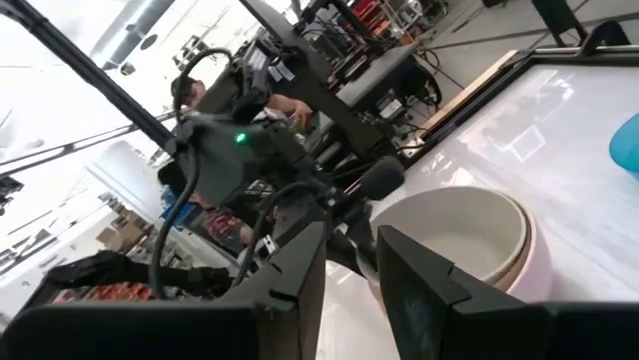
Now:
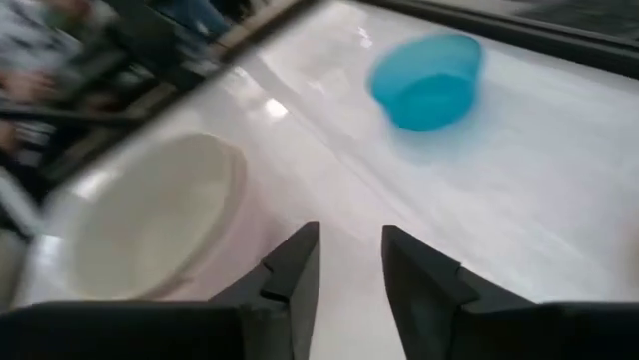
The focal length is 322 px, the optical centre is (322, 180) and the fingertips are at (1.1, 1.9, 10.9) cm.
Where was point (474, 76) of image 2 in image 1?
out of view
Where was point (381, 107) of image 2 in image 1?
[630, 173]
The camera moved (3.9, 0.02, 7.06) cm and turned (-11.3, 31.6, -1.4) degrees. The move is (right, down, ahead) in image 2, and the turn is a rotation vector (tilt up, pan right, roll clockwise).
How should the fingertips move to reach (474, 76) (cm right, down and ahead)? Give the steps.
Same point in image 1: out of view, so can't triangulate
Estimated depth ≈ 30.1 cm
Right of the camera ≈ 14.4 cm
Down from the camera ≈ -9.8 cm
From the fingertips = (right, down, depth) - fingertips = (14.4, -9.8, 30.1) - (1.1, 1.9, 10.9) = (13.3, -11.7, 19.2) cm
Between the fingers? no
